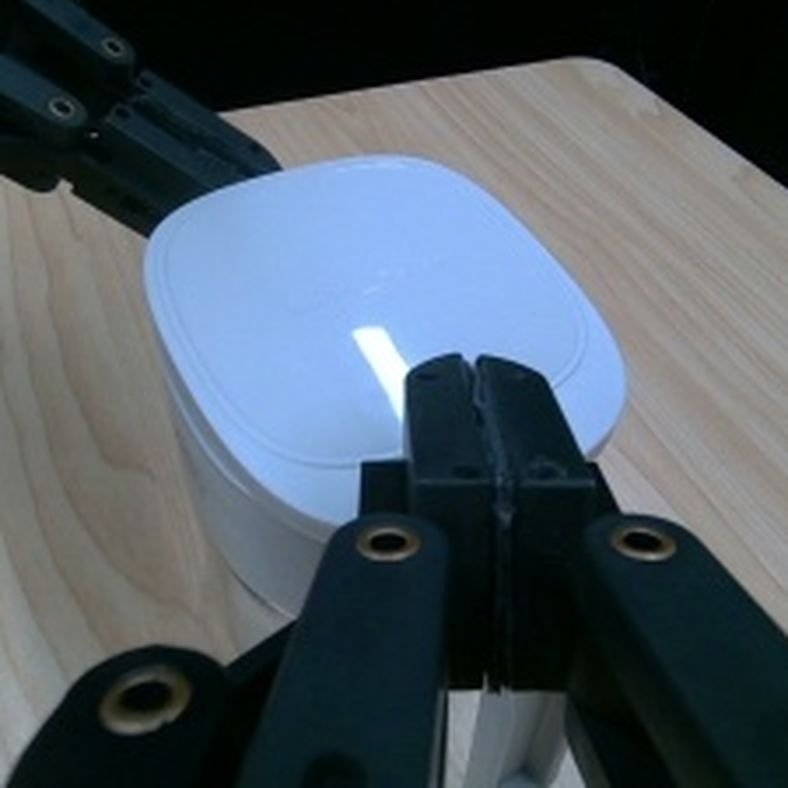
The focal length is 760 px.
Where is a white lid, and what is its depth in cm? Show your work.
Position in the image: (351, 267)
Edges: (187, 388), (561, 271)
Apparent size = sqrt((561 - 187)^2 + (388 - 271)^2) = 392 px
Real size ≈ 6.8 cm
Distance = focal length * real size / apparent size = 760 * 6.8 / 392 = 13.2 cm
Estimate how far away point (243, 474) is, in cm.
10.6
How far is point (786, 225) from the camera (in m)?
0.373
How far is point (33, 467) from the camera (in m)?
0.248
